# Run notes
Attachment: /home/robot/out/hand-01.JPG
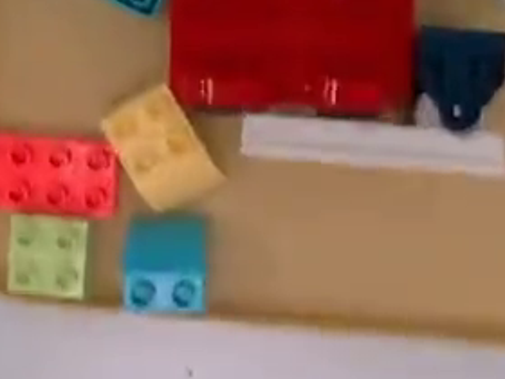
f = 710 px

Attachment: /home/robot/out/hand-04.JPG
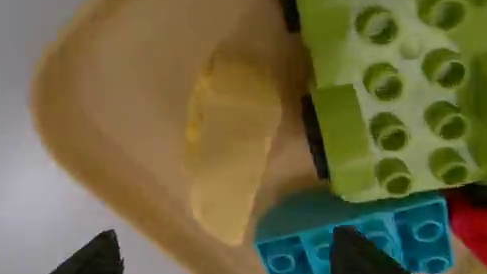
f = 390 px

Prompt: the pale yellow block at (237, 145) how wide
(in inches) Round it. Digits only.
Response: 1

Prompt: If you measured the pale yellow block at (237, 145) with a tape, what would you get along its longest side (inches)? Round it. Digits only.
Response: 2

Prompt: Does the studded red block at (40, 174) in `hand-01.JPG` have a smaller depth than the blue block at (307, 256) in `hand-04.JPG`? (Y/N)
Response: N.

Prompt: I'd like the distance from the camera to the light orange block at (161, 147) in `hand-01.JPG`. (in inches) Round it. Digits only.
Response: 11

